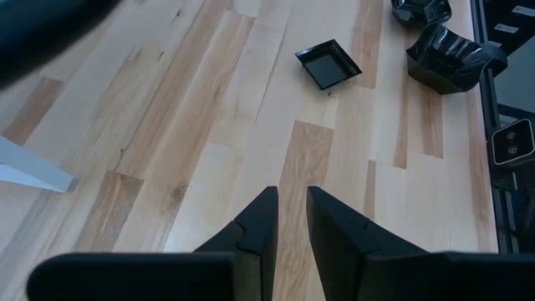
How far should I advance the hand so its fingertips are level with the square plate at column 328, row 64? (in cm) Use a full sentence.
The fingertips would draw even with the square plate at column 328, row 64 after a forward move of 26.8 cm.
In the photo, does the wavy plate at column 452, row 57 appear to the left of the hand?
no
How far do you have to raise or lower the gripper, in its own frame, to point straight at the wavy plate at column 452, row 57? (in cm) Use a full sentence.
The up/down offset of the wavy plate at column 452, row 57 from the tool axis, in the tool frame, is 5.4 cm up.
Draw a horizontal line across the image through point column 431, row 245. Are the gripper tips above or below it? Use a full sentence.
In the image, the gripper tips are above point column 431, row 245.
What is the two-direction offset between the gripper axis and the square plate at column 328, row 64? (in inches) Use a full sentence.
The sideways and vertical offset from the gripper's axis to the square plate at column 328, row 64 is 2.6 in right and 1.7 in up.
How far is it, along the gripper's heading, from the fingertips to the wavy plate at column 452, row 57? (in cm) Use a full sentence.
Measured along the approach axis, the fingertips are short of the wavy plate at column 452, row 57 by 26.8 cm.
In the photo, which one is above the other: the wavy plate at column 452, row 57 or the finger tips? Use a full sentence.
The wavy plate at column 452, row 57 appears above the finger tips in the photo.
